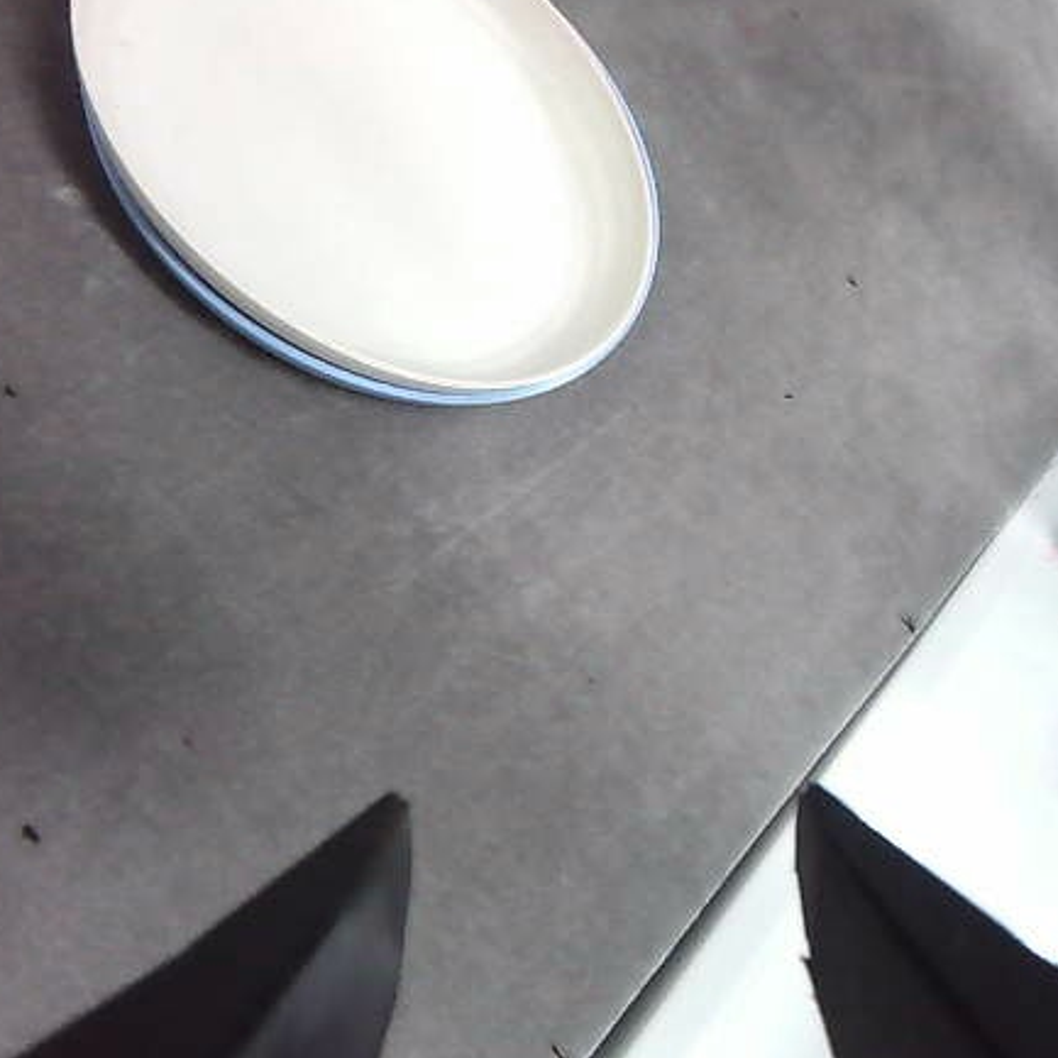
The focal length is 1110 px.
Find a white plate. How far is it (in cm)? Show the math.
Position in the image: (365, 169)
Edge pixels: (113, 186), (656, 186)
Apparent span = 656 − 113 = 543 px
Actual span ≈ 19.3 cm
Distance from the camera = focal length × actual span ÷ apparent span = 1110 × 19.3 ÷ 543 = 39.5 cm
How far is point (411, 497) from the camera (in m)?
0.362
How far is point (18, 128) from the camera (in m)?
0.337
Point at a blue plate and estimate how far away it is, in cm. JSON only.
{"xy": [260, 335], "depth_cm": 33.8}
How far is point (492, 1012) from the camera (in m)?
0.321
